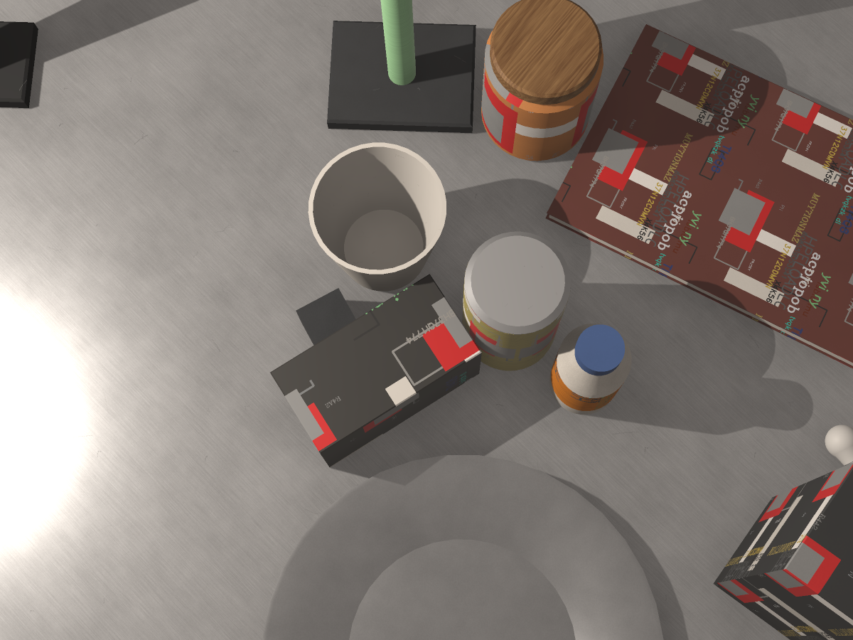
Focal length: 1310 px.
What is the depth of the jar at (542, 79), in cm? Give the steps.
Actual size ≈ 7.6 cm
Edge pixels: (483, 75), (599, 83)
Size in the image = √((599 − 483)² + (83 − 75)²) = 116 px
Depth = focal length × actual size / size in the image = 1310 × 7.6 / 116 = 85.8 cm
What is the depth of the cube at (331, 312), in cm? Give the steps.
Actual size ≈ 3.3 cm
Edge pixels: (304, 328), (347, 304)
Size in the image = √((347 − 304)² + (328 − 304)²) = 49 px
Depth = focal length × actual size / size in the image = 1310 × 3.3 / 49 = 88.2 cm
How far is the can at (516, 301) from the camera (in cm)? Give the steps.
Actual size ≈ 6.3 cm
Edge pixels: (464, 284), (561, 317)
Size in the image = √((561 − 464)² + (317 − 284)²) = 102 px
Depth = focal length × actual size / size in the image = 1310 × 6.3 / 102 = 80.9 cm
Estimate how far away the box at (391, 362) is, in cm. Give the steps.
Actual size ≈ 12.2 cm
Edge pixels: (300, 420), (459, 320)
Size in the image = √((459 − 300)² + (420 − 320)²) = 188 px
Depth = focal length × actual size / size in the image = 1310 × 12.2 / 188 = 85.0 cm
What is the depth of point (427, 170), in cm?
86.0
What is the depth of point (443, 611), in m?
0.88
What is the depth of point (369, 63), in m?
0.96
